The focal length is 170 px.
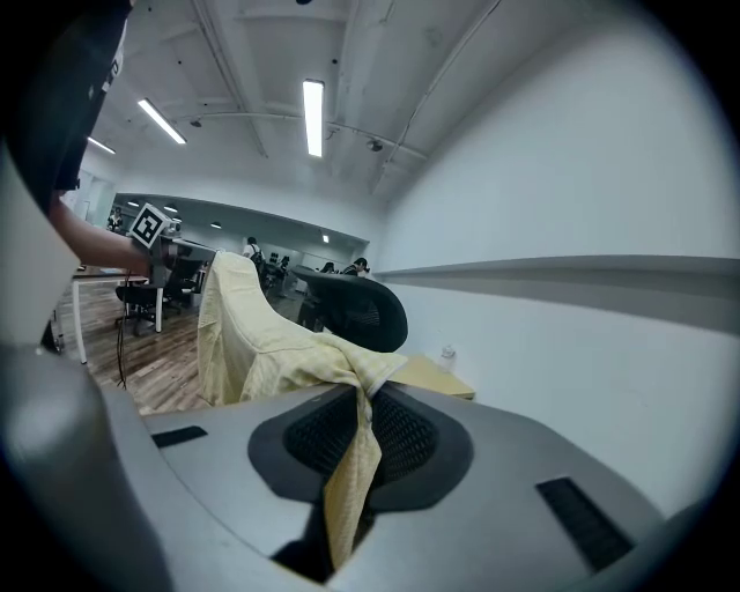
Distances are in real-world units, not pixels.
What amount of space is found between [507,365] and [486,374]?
149mm

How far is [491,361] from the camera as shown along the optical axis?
2.750 ft

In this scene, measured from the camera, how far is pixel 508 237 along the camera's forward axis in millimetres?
755

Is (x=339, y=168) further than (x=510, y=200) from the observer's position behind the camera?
Yes

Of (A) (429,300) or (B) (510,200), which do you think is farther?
(A) (429,300)

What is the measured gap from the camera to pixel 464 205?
3.780 feet

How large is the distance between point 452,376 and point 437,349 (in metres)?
0.284

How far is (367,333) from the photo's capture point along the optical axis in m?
0.353

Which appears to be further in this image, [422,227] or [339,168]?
[339,168]

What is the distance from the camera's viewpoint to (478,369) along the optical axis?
91.6 cm

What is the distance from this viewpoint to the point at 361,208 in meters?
3.547

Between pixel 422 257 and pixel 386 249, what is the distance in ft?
4.516

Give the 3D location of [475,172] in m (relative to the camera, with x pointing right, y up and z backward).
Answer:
(0.798, 0.921, -1.043)

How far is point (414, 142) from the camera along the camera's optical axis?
1.783 meters

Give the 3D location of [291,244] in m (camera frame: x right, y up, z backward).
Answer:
(-2.216, 1.431, -4.630)

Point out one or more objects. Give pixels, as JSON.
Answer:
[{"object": "fabric", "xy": [346, 487]}]

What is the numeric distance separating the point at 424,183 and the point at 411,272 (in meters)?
1.144

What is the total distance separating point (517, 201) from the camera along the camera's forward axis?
2.295ft
